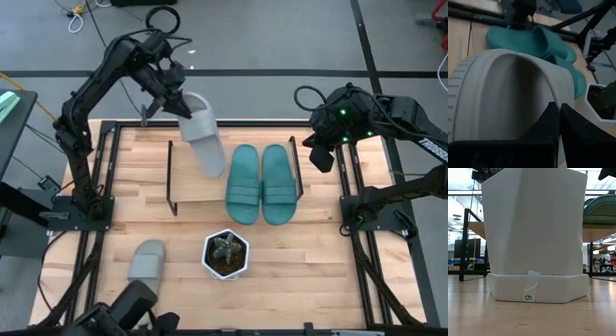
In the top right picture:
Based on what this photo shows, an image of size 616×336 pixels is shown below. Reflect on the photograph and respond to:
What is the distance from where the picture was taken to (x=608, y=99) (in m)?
0.411

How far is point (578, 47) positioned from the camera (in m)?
0.837

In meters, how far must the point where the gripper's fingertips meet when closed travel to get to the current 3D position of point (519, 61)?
0.057

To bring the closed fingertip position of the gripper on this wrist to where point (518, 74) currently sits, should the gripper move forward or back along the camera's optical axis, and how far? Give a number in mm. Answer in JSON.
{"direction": "forward", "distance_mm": 31}

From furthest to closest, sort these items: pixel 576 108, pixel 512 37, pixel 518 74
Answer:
pixel 576 108, pixel 512 37, pixel 518 74

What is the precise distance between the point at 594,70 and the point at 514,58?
73.4cm

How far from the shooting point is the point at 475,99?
0.296 feet

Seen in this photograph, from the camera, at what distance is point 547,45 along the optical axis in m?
0.377

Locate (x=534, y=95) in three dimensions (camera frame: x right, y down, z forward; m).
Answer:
(0.003, 0.010, 0.144)

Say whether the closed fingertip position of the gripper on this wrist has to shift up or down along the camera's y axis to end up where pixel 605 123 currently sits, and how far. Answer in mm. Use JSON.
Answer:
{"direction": "down", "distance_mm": 91}

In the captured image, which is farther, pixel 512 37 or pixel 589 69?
pixel 589 69

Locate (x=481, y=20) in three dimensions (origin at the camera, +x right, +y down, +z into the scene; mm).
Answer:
(-198, -253, 616)

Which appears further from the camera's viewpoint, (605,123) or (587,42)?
(587,42)

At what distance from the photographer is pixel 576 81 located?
14.03 inches

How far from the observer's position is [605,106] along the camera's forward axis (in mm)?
423

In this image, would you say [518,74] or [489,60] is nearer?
[489,60]

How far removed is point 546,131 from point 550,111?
0.025 m

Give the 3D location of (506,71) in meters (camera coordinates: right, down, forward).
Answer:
(-0.022, -0.010, 0.131)

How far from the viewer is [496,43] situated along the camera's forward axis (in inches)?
13.73

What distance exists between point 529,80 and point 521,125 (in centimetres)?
4.4

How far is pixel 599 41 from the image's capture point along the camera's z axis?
3.109 feet

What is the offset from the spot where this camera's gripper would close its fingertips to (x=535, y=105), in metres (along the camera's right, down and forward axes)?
(-0.016, 0.000, 0.036)

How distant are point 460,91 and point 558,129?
0.060 m

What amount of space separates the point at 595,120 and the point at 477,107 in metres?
0.403

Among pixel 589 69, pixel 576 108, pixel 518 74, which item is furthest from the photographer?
pixel 589 69

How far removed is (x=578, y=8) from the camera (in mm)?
2212

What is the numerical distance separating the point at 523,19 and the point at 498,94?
606 millimetres
